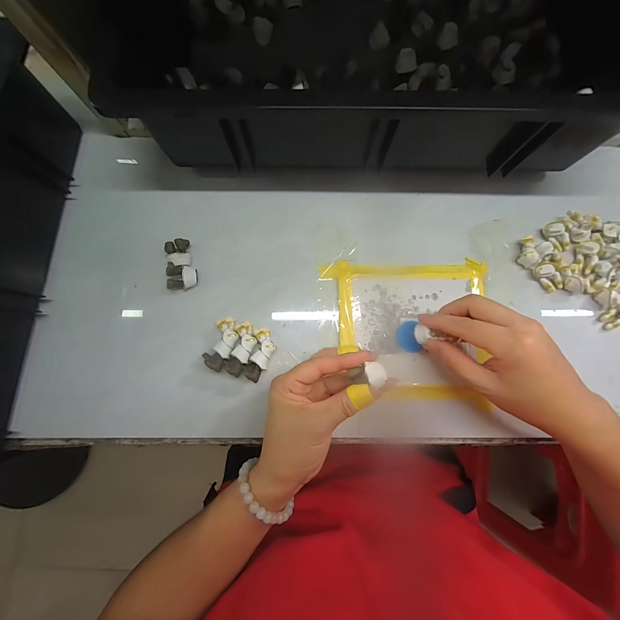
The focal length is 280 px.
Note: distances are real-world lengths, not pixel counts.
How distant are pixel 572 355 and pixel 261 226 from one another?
1.141ft

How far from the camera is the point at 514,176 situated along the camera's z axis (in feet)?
1.014

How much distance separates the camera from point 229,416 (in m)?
0.276

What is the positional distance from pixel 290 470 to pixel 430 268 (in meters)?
0.230

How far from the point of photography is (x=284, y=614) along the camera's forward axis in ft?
0.592

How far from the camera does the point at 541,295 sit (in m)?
0.288

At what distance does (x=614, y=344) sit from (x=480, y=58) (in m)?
0.327

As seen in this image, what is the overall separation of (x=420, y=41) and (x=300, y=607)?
51.3 cm

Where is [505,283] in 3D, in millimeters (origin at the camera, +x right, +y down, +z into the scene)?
(204, -28, 290)

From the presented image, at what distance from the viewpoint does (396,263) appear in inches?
11.60

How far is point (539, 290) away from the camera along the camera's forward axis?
28.8cm

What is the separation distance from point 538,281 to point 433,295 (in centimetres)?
11.1

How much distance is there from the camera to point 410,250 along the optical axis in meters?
0.295

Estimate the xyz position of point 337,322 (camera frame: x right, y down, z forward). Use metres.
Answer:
(0.028, 0.012, 0.281)

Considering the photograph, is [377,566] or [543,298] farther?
[543,298]

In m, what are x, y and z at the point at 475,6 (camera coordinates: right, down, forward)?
(0.183, -0.336, 0.307)

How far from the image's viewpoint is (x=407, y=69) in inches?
11.24

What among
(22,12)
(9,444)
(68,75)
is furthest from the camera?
(9,444)

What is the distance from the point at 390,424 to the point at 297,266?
0.184 meters

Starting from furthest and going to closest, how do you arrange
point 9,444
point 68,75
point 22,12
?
point 9,444 → point 68,75 → point 22,12

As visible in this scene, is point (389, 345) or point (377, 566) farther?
point (389, 345)

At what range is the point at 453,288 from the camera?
28.3 centimetres
